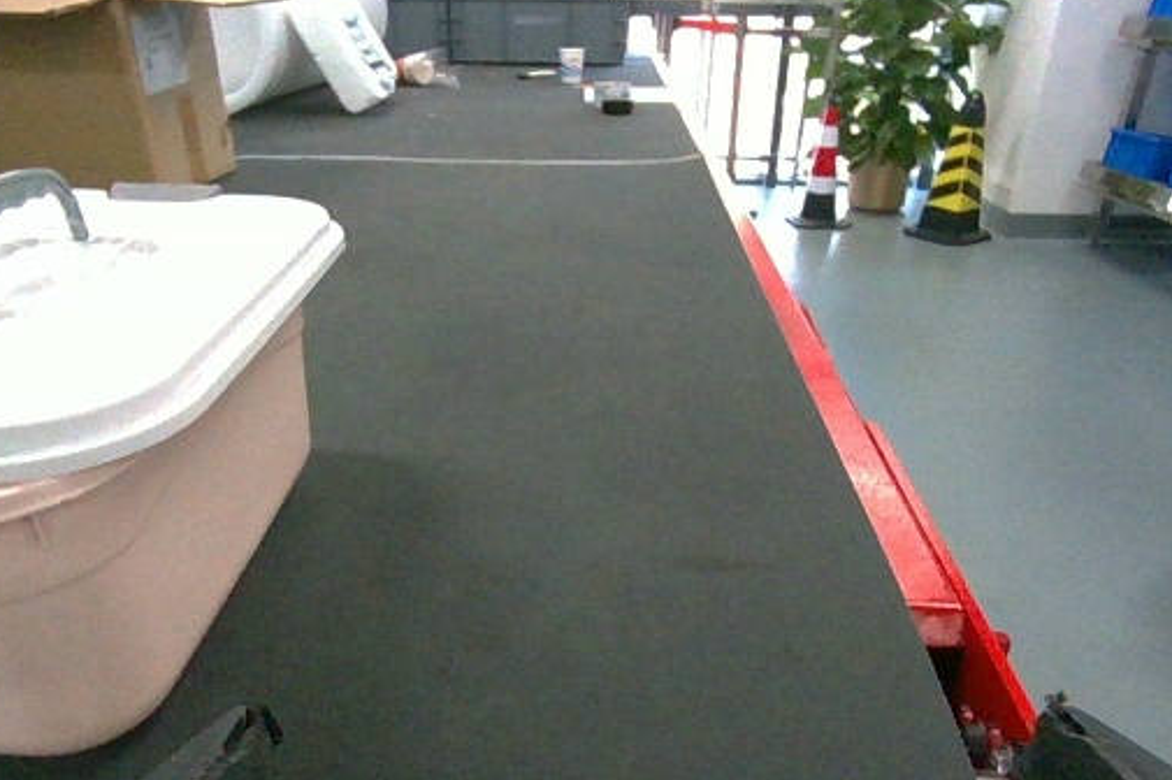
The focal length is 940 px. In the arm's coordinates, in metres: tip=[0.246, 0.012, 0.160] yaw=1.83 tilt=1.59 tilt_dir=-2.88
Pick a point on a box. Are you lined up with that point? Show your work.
Box: at (35, 600)
Spot straight below the gripper: below the picture
Offset right in the picture ≈ -0.196 m
Offset up in the picture ≈ 0.191 m
Picture right, in the arm's axes = (cos(yaw), sin(yaw)) = (cos(1.83), sin(1.83)) = (-0.256, 0.967)
Picture up, in the arm's axes = (-sin(yaw), cos(yaw)) = (-0.967, -0.256)
Move = offset right * picture right + offset up * picture up = -0.196 * (-0.256, 0.967) + 0.191 * (-0.967, -0.256) = (-0.135, -0.238) m
New position = tip + move = (0.246, 0.012) + (-0.135, -0.238) = (0.111, -0.226) m
Distance to move = sqrt((-0.135)^2 + (-0.238)^2) = 0.274 m
Lined up (within 0.02 m)? 0.274 >= 0.02, so no
